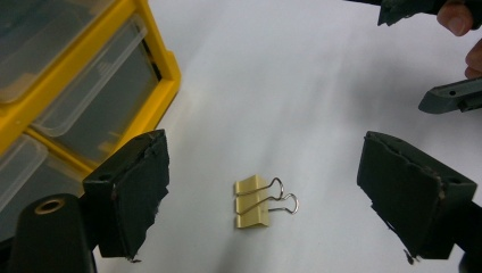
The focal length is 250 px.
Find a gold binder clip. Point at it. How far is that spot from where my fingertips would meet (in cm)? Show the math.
Where the fingertips would meet: pixel (261, 153), depth ≈ 11.4 cm
Gold binder clip: pixel (254, 211), depth ≈ 20.5 cm
Ahead = object depth - fingertip depth = 20.5 - 11.4 = 9.1 cm
Right of the fingertips ≈ 0.1 cm
Down from the fingertips ≈ 5.4 cm
Distance = √(ahead² + right² + down²) = √(9.1² + 0.1² + 5.4²) = 10.6 cm
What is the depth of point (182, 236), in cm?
21.4
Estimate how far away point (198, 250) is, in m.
0.207
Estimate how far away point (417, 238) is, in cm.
6.9
